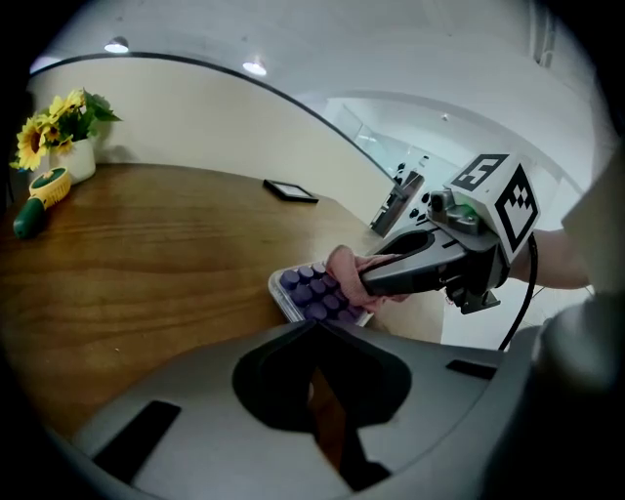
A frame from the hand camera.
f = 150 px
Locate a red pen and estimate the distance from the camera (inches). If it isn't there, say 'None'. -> None
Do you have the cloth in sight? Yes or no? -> Yes.
